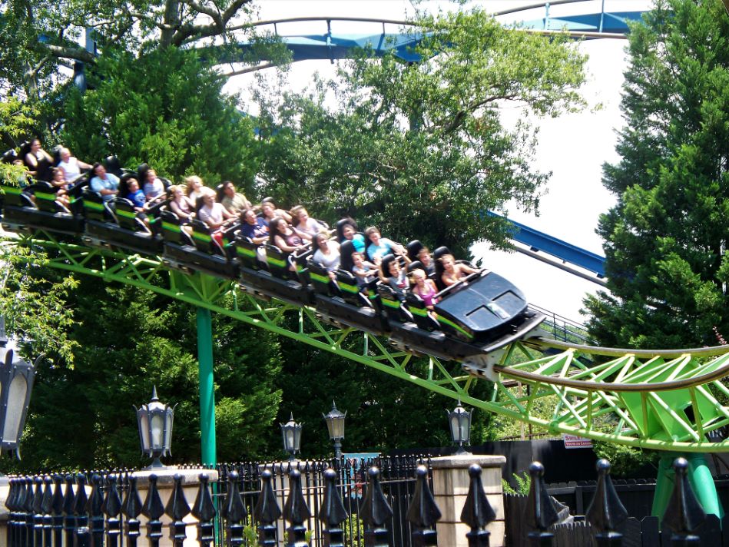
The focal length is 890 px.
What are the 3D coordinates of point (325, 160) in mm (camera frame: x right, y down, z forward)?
(-884, -2540, 20063)

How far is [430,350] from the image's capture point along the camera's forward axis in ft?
38.3

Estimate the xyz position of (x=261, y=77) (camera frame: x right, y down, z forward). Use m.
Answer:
(-2.53, -4.83, 21.89)

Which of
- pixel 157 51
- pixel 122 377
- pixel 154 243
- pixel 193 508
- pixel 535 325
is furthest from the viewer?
pixel 157 51

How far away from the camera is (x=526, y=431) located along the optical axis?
82.9 feet

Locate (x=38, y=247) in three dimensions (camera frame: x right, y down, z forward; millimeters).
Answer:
(-5908, -467, 16128)

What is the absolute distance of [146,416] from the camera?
9134 millimetres

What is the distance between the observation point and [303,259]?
1275 cm

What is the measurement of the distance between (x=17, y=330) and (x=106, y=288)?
2007 mm

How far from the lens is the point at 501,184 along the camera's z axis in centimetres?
2055

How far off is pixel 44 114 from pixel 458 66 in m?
9.43

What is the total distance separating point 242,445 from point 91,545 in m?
13.1

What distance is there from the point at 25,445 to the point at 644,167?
14353mm

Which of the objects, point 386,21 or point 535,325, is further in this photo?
point 386,21

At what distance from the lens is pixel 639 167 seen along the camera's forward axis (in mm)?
19404

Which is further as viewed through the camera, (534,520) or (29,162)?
(29,162)

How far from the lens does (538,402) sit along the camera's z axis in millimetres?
25467

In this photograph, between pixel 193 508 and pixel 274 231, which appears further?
pixel 274 231

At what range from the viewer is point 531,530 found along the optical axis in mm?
2390

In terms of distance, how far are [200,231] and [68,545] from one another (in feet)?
31.1

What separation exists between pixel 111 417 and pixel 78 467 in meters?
1.23

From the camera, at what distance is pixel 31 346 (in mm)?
16612

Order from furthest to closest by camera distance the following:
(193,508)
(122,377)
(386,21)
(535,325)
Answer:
1. (386,21)
2. (122,377)
3. (535,325)
4. (193,508)
